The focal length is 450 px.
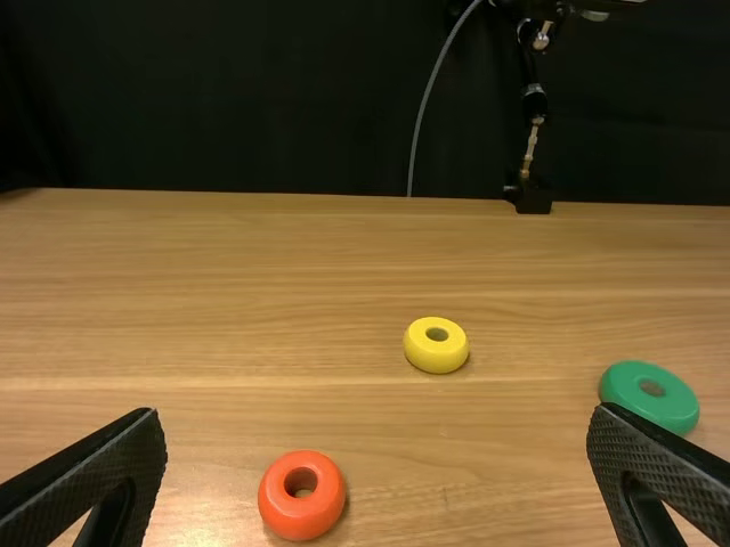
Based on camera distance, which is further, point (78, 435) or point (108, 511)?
point (78, 435)

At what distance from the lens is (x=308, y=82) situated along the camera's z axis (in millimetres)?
631

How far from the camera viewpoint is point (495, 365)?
0.33 m

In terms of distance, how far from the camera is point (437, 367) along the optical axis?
31.3cm

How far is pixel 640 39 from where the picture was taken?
0.64 m

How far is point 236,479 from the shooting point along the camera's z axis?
0.24m

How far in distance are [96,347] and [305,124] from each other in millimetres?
447

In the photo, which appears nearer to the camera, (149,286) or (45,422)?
(45,422)

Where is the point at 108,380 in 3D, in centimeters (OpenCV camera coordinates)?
(-17.4, 7.3, 29.6)

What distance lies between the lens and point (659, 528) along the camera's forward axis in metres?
0.06

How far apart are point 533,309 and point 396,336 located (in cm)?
13.4

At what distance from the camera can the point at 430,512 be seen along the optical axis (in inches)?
9.05

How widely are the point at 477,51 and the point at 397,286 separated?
1.319 feet

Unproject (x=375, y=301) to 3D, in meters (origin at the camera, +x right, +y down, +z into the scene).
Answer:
(0.006, 0.027, 0.395)

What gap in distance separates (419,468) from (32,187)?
60.9 centimetres

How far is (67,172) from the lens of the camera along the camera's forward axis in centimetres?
66.5

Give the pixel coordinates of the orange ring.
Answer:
(323,508)

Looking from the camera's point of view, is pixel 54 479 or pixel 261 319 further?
pixel 261 319
